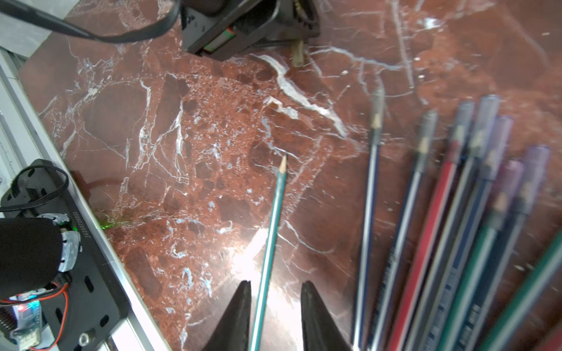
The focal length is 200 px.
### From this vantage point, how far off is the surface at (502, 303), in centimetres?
13

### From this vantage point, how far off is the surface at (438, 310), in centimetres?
13

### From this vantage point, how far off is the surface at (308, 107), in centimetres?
18

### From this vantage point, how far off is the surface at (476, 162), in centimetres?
14

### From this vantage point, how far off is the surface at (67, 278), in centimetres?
19

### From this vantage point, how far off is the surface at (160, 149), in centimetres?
20

